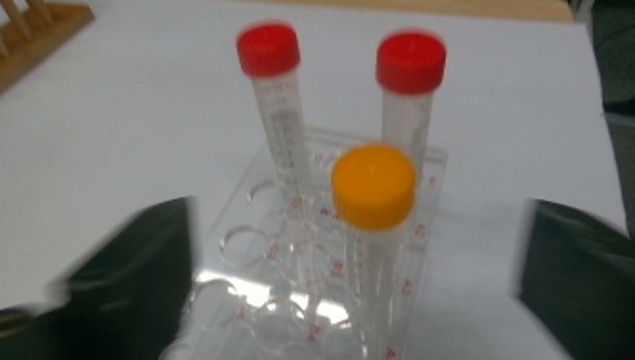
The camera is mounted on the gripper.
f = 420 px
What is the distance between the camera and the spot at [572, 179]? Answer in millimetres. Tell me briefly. The spot at [572, 179] sits about 250 mm away.
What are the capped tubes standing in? A clear rack with round holes
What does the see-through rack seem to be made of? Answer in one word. Plastic
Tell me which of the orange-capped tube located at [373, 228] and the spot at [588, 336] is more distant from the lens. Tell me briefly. The orange-capped tube located at [373, 228] is farther.
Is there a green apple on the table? No, there isn't
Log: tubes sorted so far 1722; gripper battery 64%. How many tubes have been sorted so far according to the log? 1722 tubes
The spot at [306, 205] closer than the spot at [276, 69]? no
